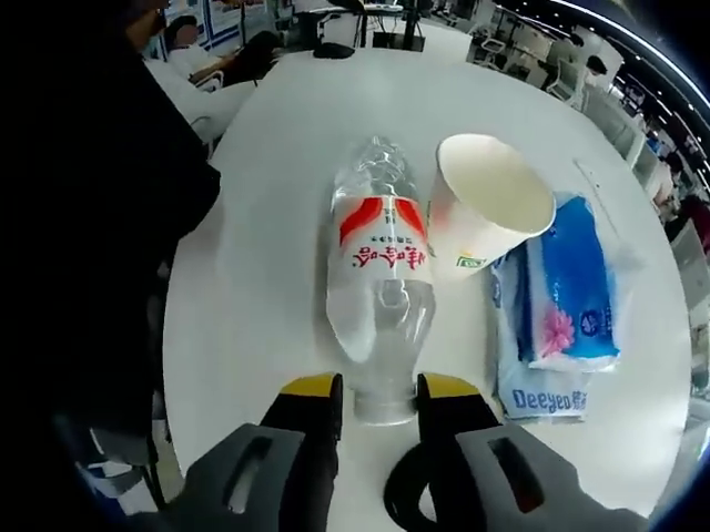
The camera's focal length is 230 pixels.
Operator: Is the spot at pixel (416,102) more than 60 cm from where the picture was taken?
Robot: No
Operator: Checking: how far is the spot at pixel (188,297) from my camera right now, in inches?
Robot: 6.0 in
